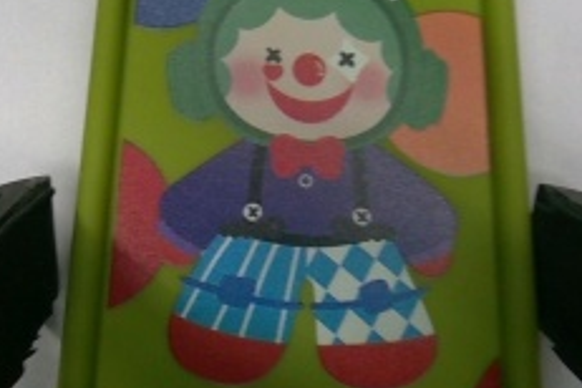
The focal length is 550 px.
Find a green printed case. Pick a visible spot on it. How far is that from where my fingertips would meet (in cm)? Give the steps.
Where the fingertips would meet: pixel (277, 195), depth ≈ 11.2 cm
Green printed case: pixel (298, 326), depth ≈ 8.7 cm
Ahead = object depth − fingertip depth = 8.7 − 11.2 = -2.5 cm
Right of the fingertips ≈ 0.1 cm
Down from the fingertips ≈ 1.9 cm
Distance = √(ahead² + right² + down²) = √((-2.5)² + 0.1² + 1.9²) = 3.1 cm
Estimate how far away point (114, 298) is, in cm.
8.7
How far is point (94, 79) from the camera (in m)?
0.10
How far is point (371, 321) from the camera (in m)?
0.09
